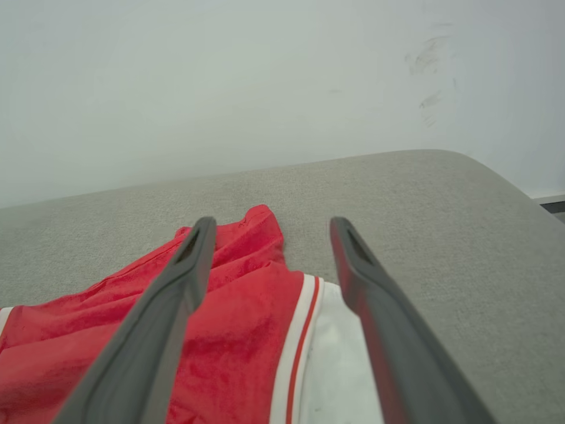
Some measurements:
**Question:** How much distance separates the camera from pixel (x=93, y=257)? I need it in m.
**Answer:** 0.332 metres

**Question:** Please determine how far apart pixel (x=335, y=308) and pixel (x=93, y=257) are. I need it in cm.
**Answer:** 29.1 centimetres

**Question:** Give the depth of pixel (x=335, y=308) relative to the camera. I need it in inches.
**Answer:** 8.6 inches

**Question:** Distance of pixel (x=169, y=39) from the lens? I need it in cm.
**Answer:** 51.9 centimetres

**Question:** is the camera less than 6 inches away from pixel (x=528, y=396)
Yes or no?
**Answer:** no

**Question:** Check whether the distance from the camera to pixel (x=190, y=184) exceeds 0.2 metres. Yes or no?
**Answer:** yes

